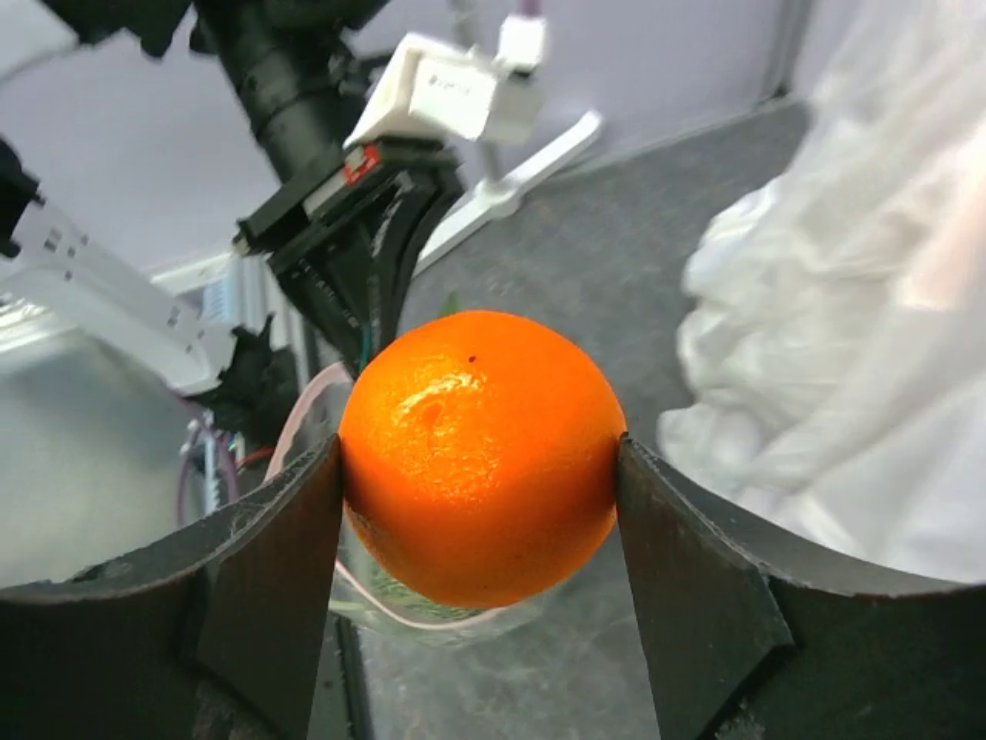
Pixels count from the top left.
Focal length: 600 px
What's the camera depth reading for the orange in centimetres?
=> 12.7 centimetres
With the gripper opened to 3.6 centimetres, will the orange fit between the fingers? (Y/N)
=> N
